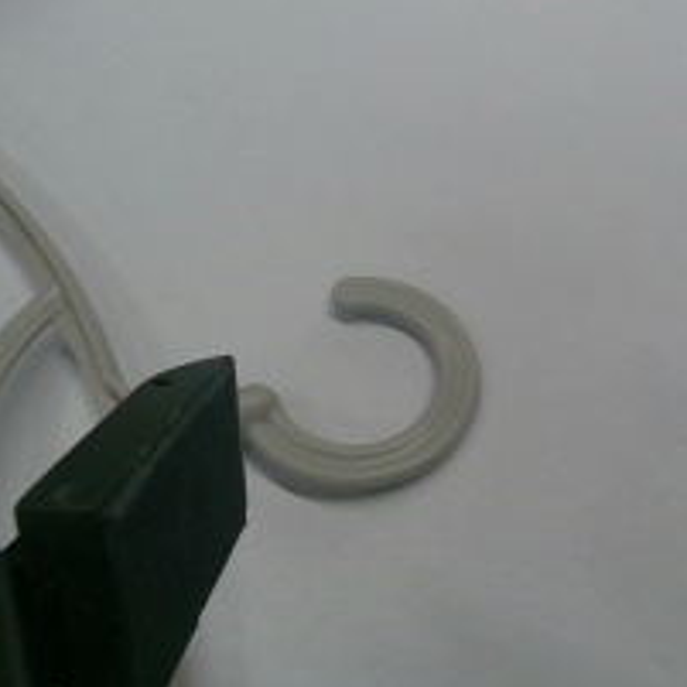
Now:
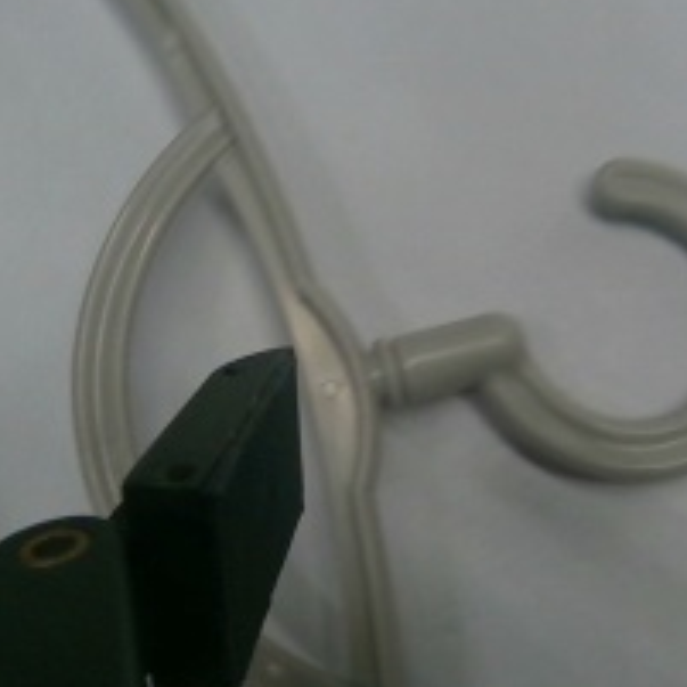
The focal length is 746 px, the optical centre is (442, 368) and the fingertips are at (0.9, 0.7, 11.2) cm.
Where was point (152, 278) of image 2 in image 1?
[5, 407]
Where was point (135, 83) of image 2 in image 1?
[2, 278]
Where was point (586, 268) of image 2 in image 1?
[329, 352]
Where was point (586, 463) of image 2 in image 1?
[329, 480]
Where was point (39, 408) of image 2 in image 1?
out of view
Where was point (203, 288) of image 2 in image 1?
[48, 409]
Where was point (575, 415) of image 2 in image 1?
[321, 447]
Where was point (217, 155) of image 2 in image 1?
[55, 312]
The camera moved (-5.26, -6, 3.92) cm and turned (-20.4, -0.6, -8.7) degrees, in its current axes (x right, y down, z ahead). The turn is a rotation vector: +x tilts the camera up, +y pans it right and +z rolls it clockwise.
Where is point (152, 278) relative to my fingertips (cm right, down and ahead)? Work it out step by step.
Same point in image 1: (5, 407)
Lens distortion: small
Corrected for the turn = (5, 407) rotated by (20.4, 0.6, 8.7) degrees = (8, 64)
Disparity in y = 64 − 278 = -214 px
Pixels from centre = 64 − 368 = -304 px
Depth = (focal length × move down − pixels from centre × move ahead) / disparity = (746 × (-6) − (-304) × 3.92) / (-214) = (-4476 − (-1191.68)) / (-214) = -3284.32 / (-214) = 15.3 cm
Right of the camera = (x − centre x) × depth / focal length = (152 − 442) × 15.3 / 746 = -5.9 cm
Down from the camera = (y − centre y) × depth / focal length = (278 − 368) × 15.3 / 746 = -1.8 cm
From the fingertips = (right, down, depth) − fingertips = (-5.9, -1.8, 15.3) − (0.9, 0.7, 11.2) = (-6.8, -2.5, 4.1) cm
Would closing now pinch that exact spot? no
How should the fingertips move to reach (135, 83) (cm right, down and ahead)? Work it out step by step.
Same point in image 1: (2, 278)
Lens distortion: small
Corrected for the turn = (2, 278) rotated by (20.4, 0.6, 8.7) degrees = (-3, -92)
Disparity in y = -92 − 83 = -175 px
Pixels from centre = -92 − 368 = -460 px
Depth = (focal length × move down − pixels from centre × move ahead) / disparity = (746 × (-6) − (-460) × 3.92) / (-175) = (-4476 − (-1803.2)) / (-175) = -2672.8 / (-175) = 15.3 cm
Right of the camera = (x − centre x) × depth / focal length = (135 − 442) × 15.3 / 746 = -6.3 cm
Down from the camera = (y − centre y) × depth / focal length = (83 − 368) × 15.3 / 746 = -5.8 cm
From the fingertips = (right, down, depth) − fingertips = (-6.3, -5.8, 15.3) − (0.9, 0.7, 11.2) = (-7.2, -6.5, 4.1) cm
Would closing now pinch that exact spot? no
